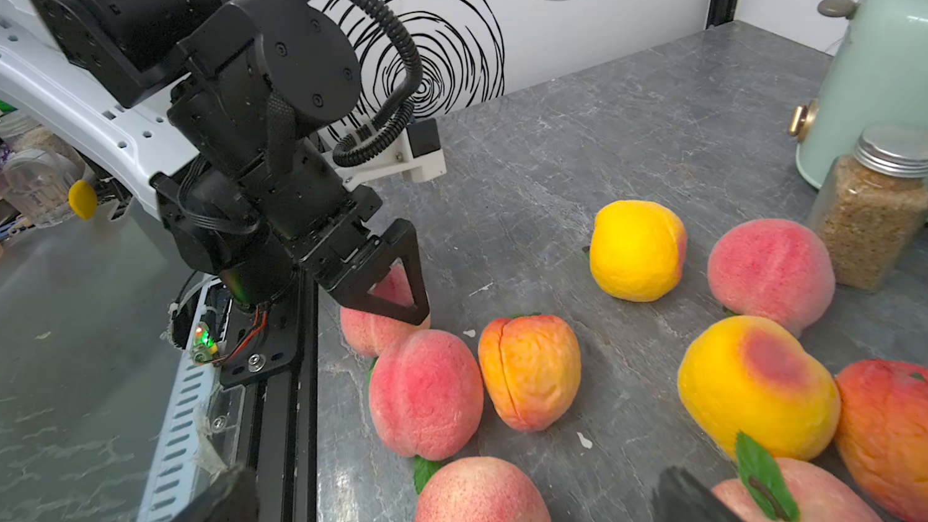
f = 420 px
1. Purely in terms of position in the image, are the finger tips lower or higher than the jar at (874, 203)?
Lower.
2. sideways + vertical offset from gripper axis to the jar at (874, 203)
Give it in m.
Right 0.279 metres, down 0.033 metres.
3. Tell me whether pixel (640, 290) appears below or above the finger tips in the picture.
Above.
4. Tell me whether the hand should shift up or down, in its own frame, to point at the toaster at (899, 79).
Up.
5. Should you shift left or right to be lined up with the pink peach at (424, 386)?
Left.
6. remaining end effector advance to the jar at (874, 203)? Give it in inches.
7.5 inches.
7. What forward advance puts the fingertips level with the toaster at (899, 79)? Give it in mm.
249 millimetres.
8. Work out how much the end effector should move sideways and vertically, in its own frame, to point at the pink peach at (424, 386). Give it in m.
Left 0.021 metres, down 0.119 metres.
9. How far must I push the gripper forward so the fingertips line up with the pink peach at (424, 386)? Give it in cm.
12.1 centimetres.
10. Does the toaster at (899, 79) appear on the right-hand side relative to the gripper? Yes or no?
Yes.
